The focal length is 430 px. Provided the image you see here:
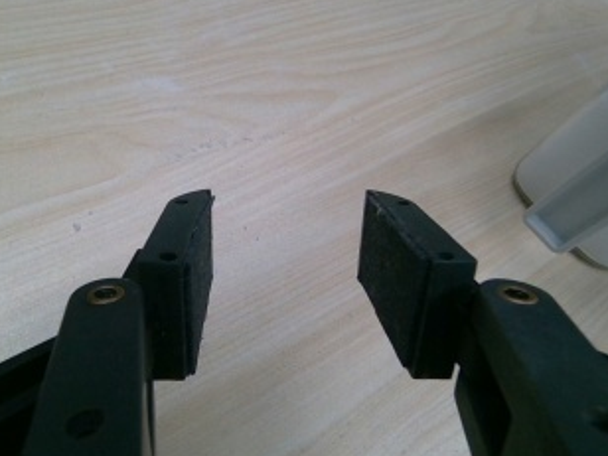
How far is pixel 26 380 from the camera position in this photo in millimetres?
62

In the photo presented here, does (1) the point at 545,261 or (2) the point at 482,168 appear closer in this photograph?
(1) the point at 545,261

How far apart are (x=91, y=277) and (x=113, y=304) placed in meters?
0.090

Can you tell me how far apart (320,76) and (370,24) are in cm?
7.3

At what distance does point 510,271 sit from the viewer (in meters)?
0.206

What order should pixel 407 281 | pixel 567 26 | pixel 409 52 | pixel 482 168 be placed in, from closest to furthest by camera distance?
pixel 407 281 < pixel 482 168 < pixel 409 52 < pixel 567 26

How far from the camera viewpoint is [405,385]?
6.36 inches

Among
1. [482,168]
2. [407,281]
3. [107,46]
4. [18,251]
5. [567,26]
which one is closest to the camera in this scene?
[407,281]

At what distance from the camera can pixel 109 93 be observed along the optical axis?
0.633 feet

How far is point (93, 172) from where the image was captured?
169mm

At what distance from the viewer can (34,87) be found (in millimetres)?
182

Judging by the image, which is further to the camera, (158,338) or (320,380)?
(320,380)

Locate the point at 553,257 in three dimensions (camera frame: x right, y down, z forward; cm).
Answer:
(12.0, 1.4, 21.9)

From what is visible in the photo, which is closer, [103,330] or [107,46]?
[103,330]

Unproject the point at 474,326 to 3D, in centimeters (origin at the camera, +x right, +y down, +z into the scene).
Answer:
(3.0, 1.8, 7.9)

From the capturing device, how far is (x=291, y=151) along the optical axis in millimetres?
207

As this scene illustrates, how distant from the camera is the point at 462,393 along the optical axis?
0.265 feet

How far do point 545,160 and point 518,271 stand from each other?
0.057 metres

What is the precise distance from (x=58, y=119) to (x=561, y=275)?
0.242m

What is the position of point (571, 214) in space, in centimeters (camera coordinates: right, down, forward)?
(10.4, -0.5, 17.9)

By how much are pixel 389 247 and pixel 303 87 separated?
0.522ft

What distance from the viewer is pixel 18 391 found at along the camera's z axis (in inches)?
2.39

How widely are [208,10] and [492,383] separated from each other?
24.7 cm
